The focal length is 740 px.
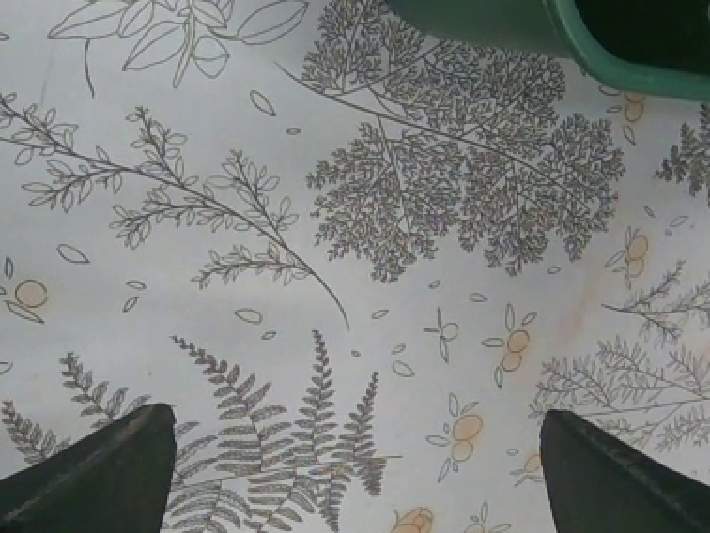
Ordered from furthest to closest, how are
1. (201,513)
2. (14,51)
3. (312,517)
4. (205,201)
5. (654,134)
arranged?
(654,134) > (312,517) > (201,513) > (205,201) > (14,51)

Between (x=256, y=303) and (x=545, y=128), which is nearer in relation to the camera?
(x=256, y=303)

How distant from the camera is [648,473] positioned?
103 mm

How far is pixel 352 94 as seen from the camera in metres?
0.209

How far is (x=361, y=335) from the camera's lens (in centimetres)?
23.3

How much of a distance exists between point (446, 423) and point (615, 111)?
122 millimetres

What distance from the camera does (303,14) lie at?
0.197 meters

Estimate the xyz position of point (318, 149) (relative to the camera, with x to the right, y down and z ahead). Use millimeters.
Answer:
(-10, -32, 209)

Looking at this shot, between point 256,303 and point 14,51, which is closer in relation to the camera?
point 14,51

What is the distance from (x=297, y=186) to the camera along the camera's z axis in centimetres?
20.9

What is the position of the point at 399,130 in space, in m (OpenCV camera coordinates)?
(0.013, -0.039, 0.219)

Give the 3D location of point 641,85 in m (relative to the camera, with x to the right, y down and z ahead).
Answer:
(0.054, -0.034, 0.141)

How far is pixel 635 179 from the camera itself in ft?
0.882

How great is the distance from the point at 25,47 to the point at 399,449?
167mm

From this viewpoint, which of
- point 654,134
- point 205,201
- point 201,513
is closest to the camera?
point 205,201

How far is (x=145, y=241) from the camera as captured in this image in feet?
0.637

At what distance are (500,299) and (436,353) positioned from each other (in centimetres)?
3.0

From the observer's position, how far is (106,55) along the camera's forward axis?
17.8cm

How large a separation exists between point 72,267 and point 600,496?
13.8 cm

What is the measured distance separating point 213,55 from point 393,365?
0.111m

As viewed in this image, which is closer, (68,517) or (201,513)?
(68,517)

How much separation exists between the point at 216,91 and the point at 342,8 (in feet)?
0.133

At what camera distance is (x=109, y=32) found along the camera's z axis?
0.177 metres
